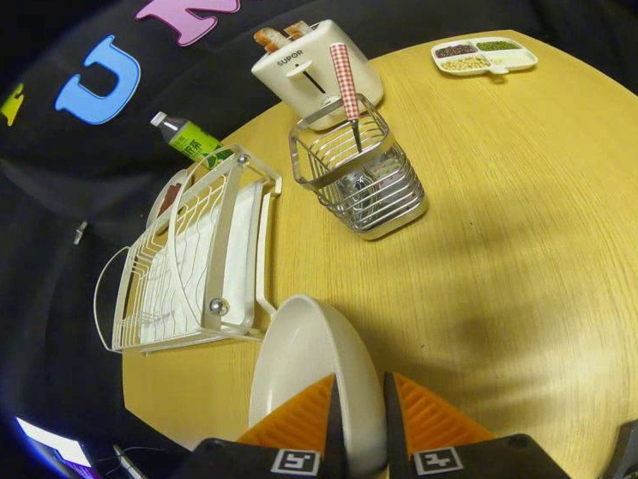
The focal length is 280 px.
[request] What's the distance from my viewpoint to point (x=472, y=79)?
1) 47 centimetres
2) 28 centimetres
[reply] 2) 28 centimetres
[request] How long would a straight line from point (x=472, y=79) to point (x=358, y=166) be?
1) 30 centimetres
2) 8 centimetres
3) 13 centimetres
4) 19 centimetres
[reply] 1) 30 centimetres
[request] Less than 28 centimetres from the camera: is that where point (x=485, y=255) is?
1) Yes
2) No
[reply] 1) Yes
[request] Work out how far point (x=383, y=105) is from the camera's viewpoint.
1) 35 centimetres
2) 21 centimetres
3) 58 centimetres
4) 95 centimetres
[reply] 1) 35 centimetres
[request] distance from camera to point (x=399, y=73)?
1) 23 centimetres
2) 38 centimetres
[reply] 2) 38 centimetres
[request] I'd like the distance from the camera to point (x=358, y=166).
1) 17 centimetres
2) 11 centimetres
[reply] 1) 17 centimetres
